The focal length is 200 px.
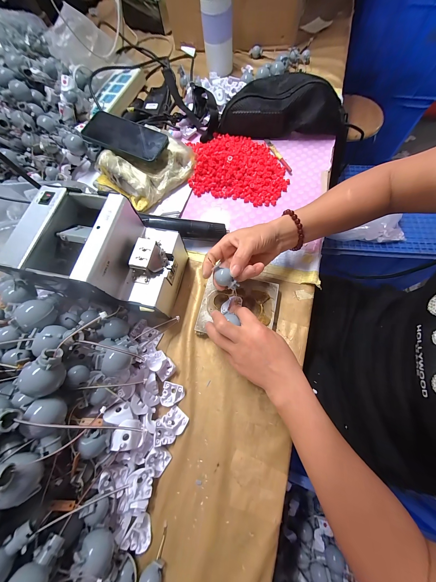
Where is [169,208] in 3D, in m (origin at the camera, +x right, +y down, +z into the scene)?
(-0.104, -0.176, 0.436)

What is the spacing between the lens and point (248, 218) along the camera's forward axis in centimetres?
41.2

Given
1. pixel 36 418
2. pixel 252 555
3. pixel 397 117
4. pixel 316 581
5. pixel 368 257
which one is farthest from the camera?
pixel 397 117

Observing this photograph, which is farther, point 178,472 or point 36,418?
point 178,472

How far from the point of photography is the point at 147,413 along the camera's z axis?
28.3 cm

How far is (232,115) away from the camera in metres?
0.468

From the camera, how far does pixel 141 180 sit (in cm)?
40.3

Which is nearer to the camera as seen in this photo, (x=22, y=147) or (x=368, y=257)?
(x=22, y=147)

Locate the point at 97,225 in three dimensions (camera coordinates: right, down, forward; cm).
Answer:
(-14.7, -8.1, 25.1)

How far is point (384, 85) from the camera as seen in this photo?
3.587 ft

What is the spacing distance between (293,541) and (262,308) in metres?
0.602

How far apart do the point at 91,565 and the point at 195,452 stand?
0.137 metres

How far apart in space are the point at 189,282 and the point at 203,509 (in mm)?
318

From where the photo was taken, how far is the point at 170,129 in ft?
1.796

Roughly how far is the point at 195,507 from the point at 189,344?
20.4 centimetres

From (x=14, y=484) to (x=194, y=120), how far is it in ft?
2.356

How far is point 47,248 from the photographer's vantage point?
284mm

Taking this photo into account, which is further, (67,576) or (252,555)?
(252,555)

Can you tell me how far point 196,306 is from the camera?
351mm

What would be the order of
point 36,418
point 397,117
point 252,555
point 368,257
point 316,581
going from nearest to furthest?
1. point 36,418
2. point 252,555
3. point 316,581
4. point 368,257
5. point 397,117

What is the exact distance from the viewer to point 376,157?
1.494m

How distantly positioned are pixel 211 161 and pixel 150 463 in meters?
0.543

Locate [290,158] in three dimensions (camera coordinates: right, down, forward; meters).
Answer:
(0.165, -0.300, 0.463)
